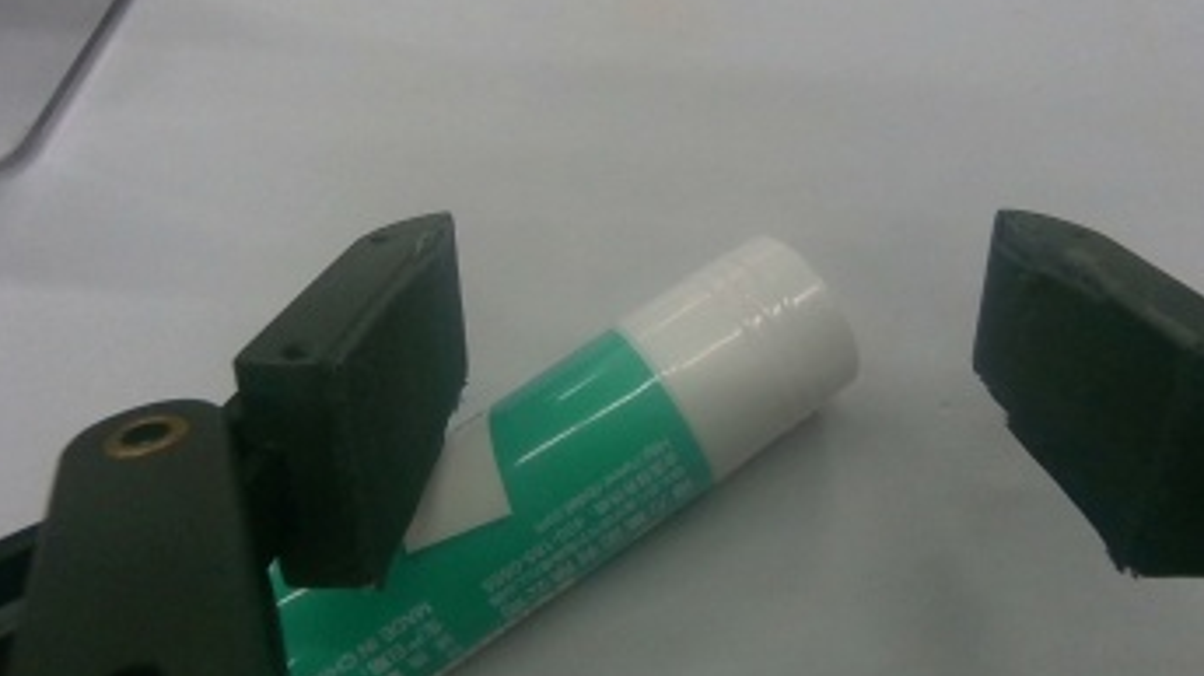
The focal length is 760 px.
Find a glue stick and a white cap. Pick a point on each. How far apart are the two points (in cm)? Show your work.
Glue stick: at (649, 415), depth ≈ 9.6 cm
White cap: at (743, 338), depth ≈ 10.0 cm
Difference across the image ≈ 1.5 cm
Depth difference = 10.0 - 9.6 = 0.4 cm
Distance = sqrt(difference across the image^2 + depth difference^2) = sqrt(1.5^2 + 0.4^2) = 1.6 cm
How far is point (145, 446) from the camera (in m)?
0.063
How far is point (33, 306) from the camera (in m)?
0.134
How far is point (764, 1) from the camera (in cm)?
16.5
